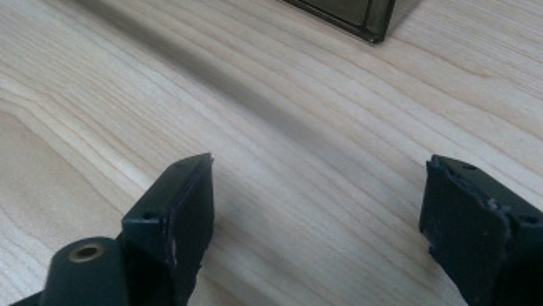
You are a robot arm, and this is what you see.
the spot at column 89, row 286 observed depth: 5.5 cm.
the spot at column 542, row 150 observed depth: 11.7 cm.
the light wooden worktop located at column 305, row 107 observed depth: 12.9 cm.
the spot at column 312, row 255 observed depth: 10.1 cm.
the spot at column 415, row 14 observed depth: 15.3 cm.
